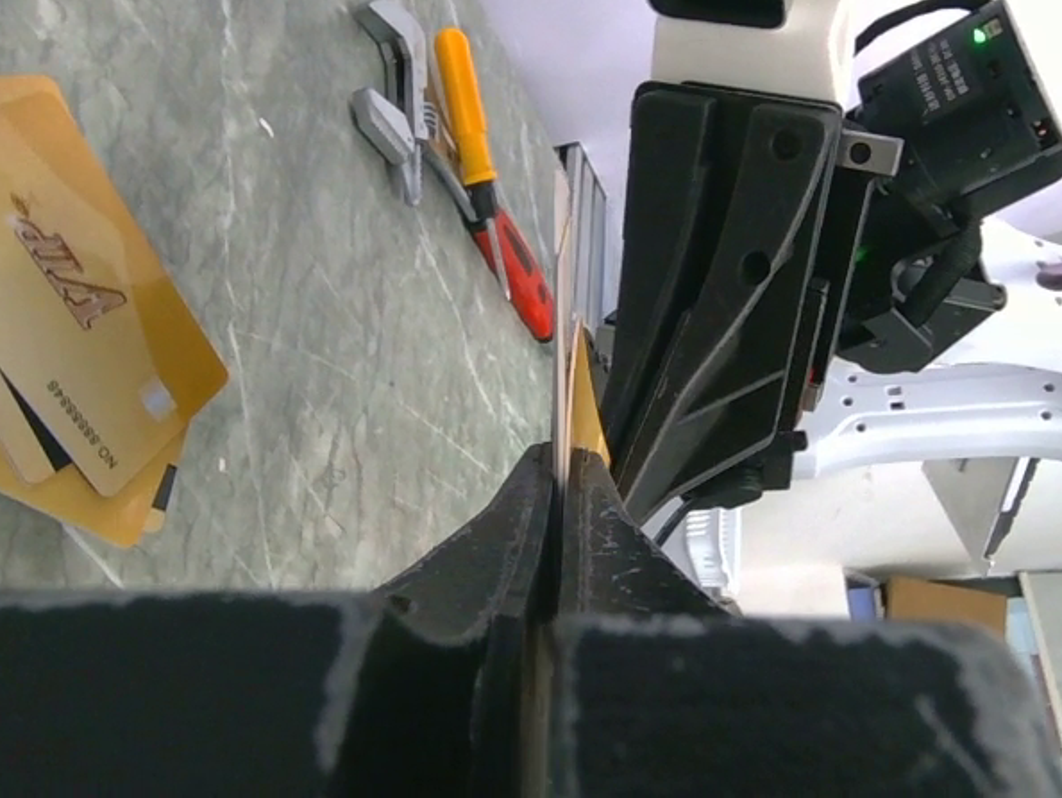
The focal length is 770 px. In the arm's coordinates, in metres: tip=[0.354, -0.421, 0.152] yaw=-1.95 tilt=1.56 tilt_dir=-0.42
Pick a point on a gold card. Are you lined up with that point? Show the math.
Gold card: at (20, 235)
Spot straight below the gripper: (112, 551)
Gap right in the picture ~ -0.056 m
Gap up in the picture ~ 0.052 m
Picture right, in the arm's axes = (cos(yaw), sin(yaw)) = (cos(-1.95), sin(-1.95)) = (-0.370, -0.929)
Picture up, in the arm's axes = (-sin(yaw), cos(yaw)) = (0.929, -0.370)
Move = gap right * picture right + gap up * picture up = -0.056 * (-0.370, -0.929) + 0.052 * (0.929, -0.370) = (0.069, 0.033) m
Target = tip + move = (0.354, -0.421) + (0.069, 0.033) = (0.423, -0.388) m
Distance to move = sqrt(0.069**2 + 0.033**2) = 0.076 m
Lined up (within 0.02 m)? 0.076 >= 0.02, so no
